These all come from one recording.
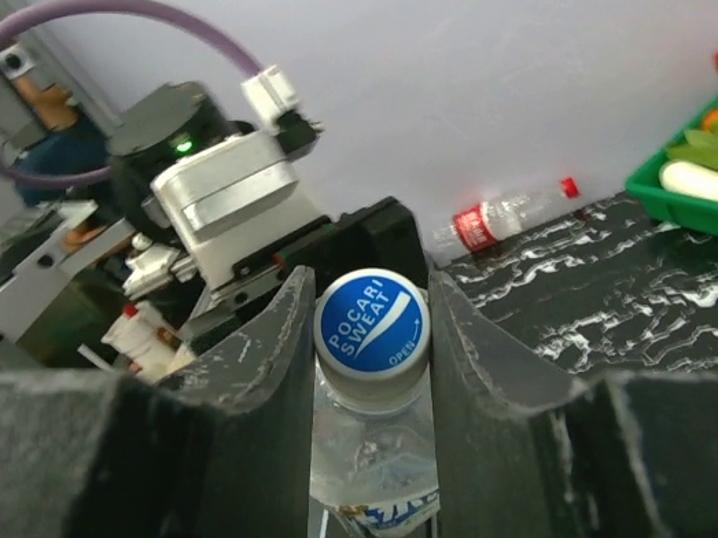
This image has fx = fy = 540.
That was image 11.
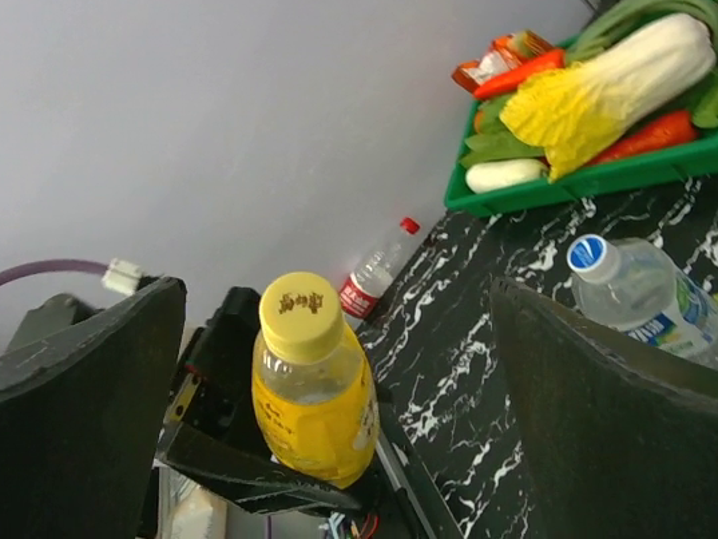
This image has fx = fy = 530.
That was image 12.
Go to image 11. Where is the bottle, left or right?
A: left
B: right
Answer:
B: right
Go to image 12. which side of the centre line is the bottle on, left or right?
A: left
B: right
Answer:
B: right
